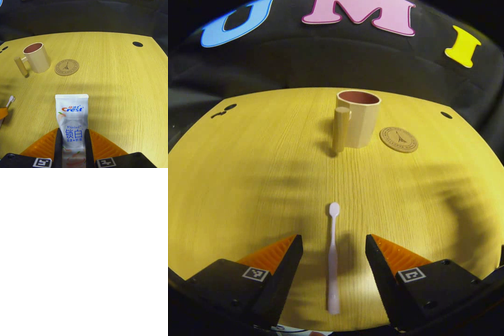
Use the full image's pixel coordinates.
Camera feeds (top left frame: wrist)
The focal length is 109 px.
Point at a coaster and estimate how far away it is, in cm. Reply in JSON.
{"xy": [66, 67], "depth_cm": 40.6}
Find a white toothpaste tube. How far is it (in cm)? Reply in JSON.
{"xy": [72, 121], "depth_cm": 13.2}
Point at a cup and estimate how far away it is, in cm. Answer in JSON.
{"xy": [36, 56], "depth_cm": 35.6}
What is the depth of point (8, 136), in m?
0.251
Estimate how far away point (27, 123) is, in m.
0.276
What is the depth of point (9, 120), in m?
0.288
